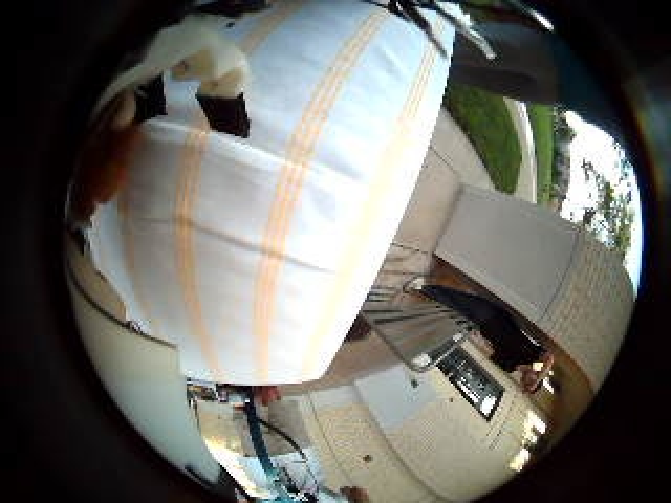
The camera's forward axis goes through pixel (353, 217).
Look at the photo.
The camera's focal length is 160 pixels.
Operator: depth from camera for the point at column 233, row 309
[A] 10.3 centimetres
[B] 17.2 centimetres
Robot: A
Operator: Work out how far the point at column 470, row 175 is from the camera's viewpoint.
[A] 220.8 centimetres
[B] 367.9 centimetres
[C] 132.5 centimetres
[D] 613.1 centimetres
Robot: C
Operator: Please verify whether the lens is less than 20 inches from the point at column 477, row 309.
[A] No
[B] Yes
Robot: A
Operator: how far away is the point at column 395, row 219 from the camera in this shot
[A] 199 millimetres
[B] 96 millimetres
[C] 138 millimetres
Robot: C
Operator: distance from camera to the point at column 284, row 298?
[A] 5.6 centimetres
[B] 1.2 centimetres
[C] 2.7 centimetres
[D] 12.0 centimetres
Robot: D
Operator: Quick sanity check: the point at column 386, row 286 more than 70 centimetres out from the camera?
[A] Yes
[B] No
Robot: A
